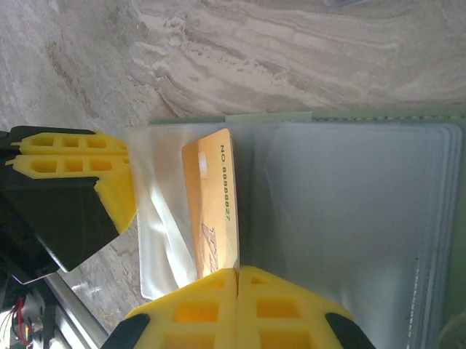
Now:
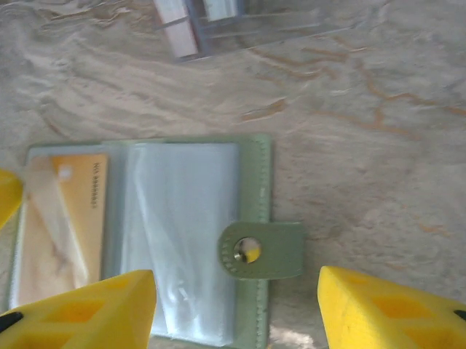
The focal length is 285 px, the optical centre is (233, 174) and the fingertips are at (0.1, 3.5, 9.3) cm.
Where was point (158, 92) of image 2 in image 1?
[295, 61]
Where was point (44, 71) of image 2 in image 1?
[158, 35]
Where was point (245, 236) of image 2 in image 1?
out of view
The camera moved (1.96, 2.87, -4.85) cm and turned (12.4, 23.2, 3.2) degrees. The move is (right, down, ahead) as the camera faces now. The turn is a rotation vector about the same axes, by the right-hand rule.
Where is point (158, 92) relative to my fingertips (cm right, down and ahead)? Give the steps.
In image 1: (295, 61)
Lens distortion: small
Without the rotation = (295, 61) rotated by (-12.4, -23.2, -3.2) degrees = (173, 129)
Disparity in y = 129 - 92 = 37 px
Pixels from centre = 129 - 174 = -45 px
Depth = (focal length * move down - pixels from centre * move ahead) / disparity = (285 * 2.87 - (-45) * (-4.85)) / 37 = (817.95 - 218.25) / 37 = 599.7 / 37 = 16.2 cm
Right of the camera = (x - centre x) * depth / focal length = (158 - 233) * 16.2 / 285 = -4.3 cm
Down from the camera = (y - centre y) * depth / focal length = (92 - 174) * 16.2 / 285 = -4.7 cm
From the fingertips = (right, down, depth) - fingertips = (-4.3, -4.7, 16.2) - (0.1, 3.5, 9.3) = (-4.4, -8.2, 6.9) cm
Between the fingers? no
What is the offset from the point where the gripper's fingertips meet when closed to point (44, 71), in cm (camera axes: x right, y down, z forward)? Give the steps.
In image 1: (158, 35)
Lens distortion: small, but the parallax is too slight for a reliable depth
Depth by eye ≈ 19.0 cm
Right of the camera ≈ -12.8 cm
Down from the camera ≈ -7.0 cm
From the fingertips = (right, down, depth) - fingertips = (-12.8, -7.0, 19.0) - (0.1, 3.5, 9.3) = (-12.9, -10.5, 9.7) cm
Between the fingers? no
